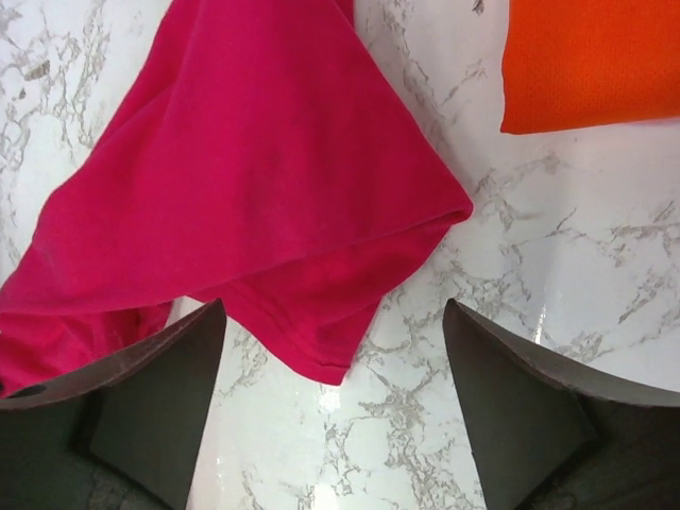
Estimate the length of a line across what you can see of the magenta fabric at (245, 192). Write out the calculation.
Actual size ≈ 20.3 cm
Edge pixels: (49, 198), (460, 186)
Size in pixels = √((460 - 49)² + (198 - 186)²) = 411 px
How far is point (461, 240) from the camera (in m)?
0.197
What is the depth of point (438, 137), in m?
0.196
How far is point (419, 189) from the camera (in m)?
0.178
